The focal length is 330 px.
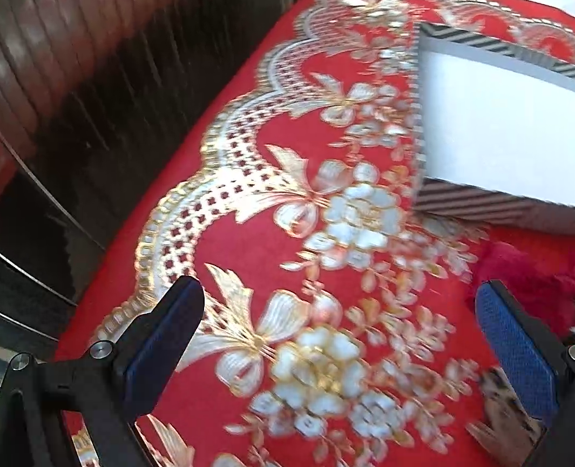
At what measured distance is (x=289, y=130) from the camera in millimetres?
260

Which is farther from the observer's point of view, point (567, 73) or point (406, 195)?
point (567, 73)

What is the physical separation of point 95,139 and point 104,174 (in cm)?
4.2

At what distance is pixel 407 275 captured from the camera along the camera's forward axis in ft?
0.635

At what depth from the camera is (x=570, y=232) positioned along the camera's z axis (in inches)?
7.09

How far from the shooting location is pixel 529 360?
6.6 centimetres

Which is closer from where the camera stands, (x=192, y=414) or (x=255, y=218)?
(x=192, y=414)

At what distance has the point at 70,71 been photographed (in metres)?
0.238

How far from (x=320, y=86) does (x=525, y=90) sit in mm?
226

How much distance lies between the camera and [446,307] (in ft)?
0.593

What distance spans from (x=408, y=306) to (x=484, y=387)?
0.226 ft

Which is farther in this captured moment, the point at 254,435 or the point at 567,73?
the point at 567,73

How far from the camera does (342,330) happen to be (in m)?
0.183

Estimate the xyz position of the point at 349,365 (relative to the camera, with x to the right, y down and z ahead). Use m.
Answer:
(0.032, 0.074, 0.173)

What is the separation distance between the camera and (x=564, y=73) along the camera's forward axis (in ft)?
0.839

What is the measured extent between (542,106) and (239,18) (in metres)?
0.474

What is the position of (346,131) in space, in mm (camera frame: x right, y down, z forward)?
(47, -81, 254)

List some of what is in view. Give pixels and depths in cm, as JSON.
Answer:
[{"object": "striped tray", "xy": [473, 207], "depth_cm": 18.7}]
